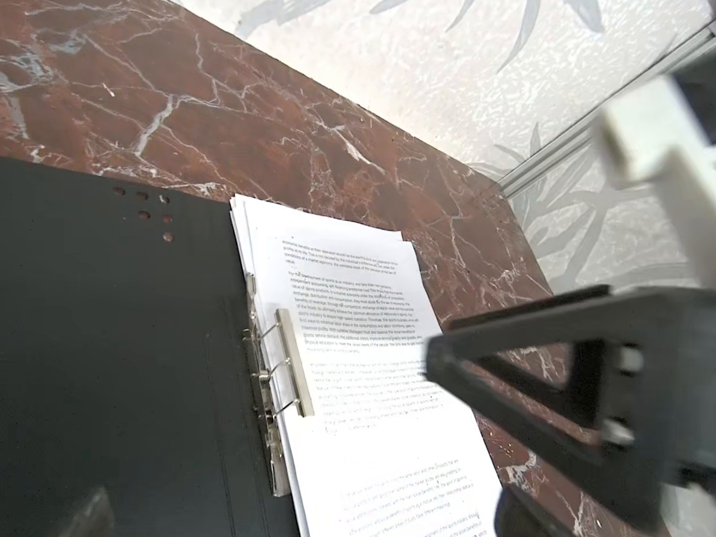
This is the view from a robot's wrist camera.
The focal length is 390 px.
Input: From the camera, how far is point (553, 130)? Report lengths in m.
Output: I'd estimate 0.789 m.
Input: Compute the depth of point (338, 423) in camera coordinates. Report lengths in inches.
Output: The depth is 10.8 in.
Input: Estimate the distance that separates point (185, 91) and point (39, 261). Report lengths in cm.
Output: Just about 20.6 cm.
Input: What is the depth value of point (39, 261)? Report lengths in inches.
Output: 7.4 in from the camera.
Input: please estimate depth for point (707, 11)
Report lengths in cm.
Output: 66.1 cm from the camera.
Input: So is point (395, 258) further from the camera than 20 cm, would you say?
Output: Yes
